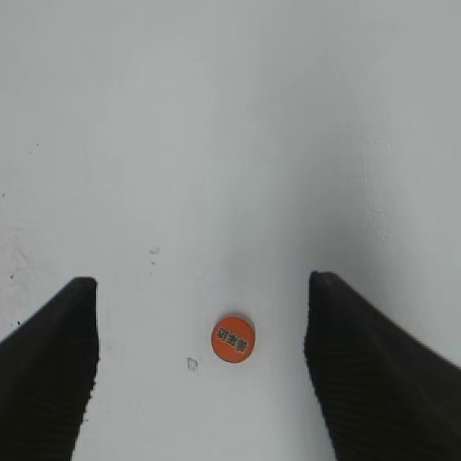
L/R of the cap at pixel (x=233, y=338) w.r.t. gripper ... Right.
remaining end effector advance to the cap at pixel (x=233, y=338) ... 14.3 centimeters.
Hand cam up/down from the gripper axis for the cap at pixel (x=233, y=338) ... Down.
